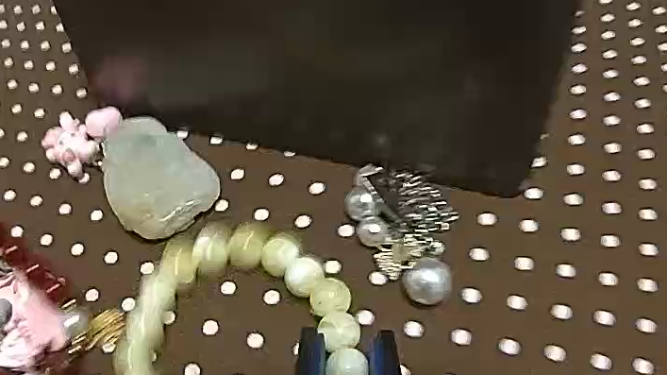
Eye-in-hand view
To avoid crossing, the arm entering from the image's right edge should take which object, the pink charm or the silver pearl brooch?
the silver pearl brooch
Sweeping your eyes right to left across the picture, which one do you see second, the silver pearl brooch or the pink charm?
the pink charm
